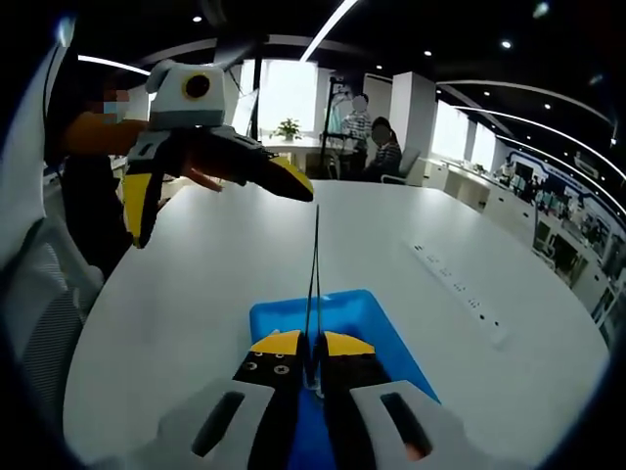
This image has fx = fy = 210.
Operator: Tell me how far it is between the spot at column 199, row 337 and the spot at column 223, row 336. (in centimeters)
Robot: 2.9
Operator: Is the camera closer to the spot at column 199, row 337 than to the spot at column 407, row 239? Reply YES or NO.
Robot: YES.
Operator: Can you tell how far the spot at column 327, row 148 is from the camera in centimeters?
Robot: 202.3
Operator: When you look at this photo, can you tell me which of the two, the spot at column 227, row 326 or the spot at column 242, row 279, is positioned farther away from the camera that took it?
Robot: spot at column 242, row 279
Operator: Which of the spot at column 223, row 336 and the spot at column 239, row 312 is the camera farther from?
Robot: spot at column 239, row 312
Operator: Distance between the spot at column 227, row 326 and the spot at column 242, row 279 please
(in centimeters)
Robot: 8.2
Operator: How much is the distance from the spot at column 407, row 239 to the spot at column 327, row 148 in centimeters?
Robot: 187.4
